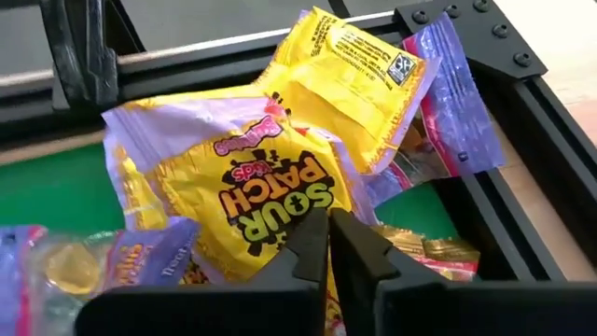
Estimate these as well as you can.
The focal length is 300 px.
Query: Where along the depth axis is the spot at (241, 158), counting from the camera? Answer in inches. A rough figure will do.
Result: 4
Query: Where in the image do you see a yellow packet, and how far from the camera (in inches)?
Result: (252, 202), 4 inches
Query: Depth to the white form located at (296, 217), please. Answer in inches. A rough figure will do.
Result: Not in view.
Query: Let me know the depth of the spot at (282, 230). Answer in inches. A rough figure will do.
Result: 4
